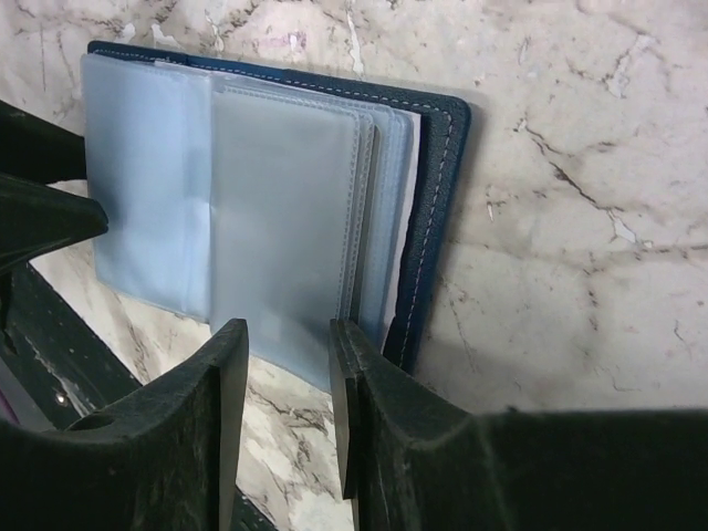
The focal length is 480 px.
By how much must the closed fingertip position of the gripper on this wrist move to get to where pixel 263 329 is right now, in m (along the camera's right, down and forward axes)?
(-0.013, 0.003, 0.022)

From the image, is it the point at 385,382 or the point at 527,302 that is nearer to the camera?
the point at 385,382

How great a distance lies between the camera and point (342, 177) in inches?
5.28

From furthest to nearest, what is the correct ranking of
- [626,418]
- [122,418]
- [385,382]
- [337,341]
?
[337,341], [385,382], [122,418], [626,418]

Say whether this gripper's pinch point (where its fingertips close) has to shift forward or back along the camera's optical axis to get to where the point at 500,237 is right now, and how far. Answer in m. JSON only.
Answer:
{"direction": "back", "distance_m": 0.022}

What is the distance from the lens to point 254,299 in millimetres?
167

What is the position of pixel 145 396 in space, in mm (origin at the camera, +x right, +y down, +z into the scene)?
(-38, 24, 83)

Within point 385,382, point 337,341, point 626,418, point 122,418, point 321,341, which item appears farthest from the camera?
point 321,341

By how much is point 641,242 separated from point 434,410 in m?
0.07

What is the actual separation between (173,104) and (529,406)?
145 mm

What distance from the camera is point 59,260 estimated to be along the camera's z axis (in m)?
0.28

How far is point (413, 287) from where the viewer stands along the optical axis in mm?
136

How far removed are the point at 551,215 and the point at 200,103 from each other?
0.365 ft

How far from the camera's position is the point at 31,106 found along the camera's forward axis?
247mm

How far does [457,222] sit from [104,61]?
0.14 m

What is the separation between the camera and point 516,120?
11.6cm

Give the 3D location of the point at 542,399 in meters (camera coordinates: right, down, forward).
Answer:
(0.049, 0.036, 0.131)

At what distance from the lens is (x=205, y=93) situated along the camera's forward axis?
0.15 metres

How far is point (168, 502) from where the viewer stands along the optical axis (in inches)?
2.44

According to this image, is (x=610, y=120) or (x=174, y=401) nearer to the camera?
(x=174, y=401)

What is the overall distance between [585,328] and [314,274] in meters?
0.07

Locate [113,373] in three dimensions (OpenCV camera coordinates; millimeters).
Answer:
(-142, 64, 271)

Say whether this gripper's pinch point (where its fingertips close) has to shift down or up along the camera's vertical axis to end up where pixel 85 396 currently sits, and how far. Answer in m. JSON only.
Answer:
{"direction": "down", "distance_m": 0.067}

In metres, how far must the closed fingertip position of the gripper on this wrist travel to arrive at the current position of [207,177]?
0.06

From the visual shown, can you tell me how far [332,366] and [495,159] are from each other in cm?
7.5

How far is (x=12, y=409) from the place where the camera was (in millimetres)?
392

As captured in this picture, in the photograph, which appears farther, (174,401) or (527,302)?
(527,302)
